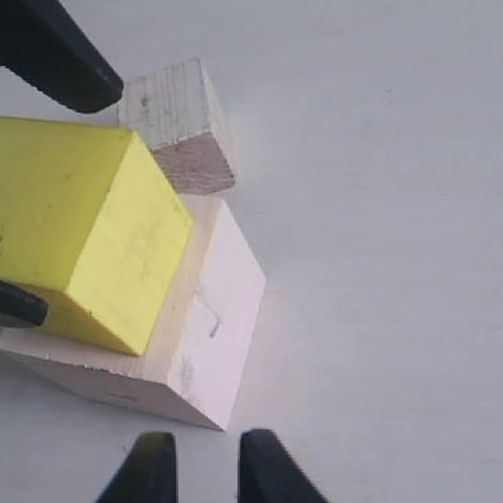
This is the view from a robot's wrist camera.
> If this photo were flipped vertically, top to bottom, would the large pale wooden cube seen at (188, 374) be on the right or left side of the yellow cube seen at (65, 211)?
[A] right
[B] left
[A] right
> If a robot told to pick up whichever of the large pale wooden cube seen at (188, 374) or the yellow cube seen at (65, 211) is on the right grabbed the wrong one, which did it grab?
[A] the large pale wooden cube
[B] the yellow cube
[B] the yellow cube
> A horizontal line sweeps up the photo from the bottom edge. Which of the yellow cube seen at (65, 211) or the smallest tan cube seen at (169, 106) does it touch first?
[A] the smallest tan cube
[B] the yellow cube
[B] the yellow cube
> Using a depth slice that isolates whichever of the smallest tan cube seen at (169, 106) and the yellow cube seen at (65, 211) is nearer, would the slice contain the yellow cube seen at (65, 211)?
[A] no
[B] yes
[B] yes
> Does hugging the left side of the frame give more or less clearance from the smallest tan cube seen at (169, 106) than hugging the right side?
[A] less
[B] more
[A] less
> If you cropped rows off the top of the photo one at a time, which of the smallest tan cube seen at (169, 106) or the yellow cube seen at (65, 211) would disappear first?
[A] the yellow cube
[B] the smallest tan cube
[B] the smallest tan cube
